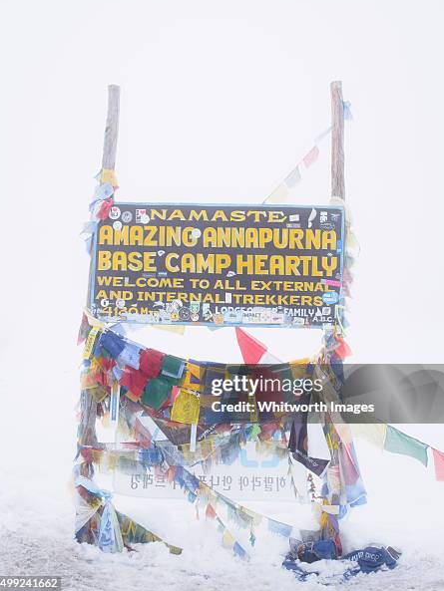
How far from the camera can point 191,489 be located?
5.54 metres

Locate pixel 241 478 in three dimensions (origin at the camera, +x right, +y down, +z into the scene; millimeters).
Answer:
(168, 1547, 5532)

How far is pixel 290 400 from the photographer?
5.48m

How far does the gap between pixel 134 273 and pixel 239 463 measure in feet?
6.02

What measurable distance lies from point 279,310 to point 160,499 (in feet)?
6.34

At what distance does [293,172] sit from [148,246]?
140cm

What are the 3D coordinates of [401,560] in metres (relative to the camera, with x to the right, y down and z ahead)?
(1.45, 2.14, 5.30)

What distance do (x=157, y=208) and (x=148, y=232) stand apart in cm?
21

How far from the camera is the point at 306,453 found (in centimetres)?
548

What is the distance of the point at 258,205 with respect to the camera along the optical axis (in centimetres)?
546

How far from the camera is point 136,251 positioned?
216 inches

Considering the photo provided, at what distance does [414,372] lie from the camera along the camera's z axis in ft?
18.6

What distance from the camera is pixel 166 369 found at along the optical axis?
5495 millimetres

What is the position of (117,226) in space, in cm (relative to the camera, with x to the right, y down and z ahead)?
(-88, -58, 548)

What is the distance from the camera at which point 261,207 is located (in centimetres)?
546

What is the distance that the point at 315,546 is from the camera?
5.35 meters

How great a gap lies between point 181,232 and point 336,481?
2441 mm

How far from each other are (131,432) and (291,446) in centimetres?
137
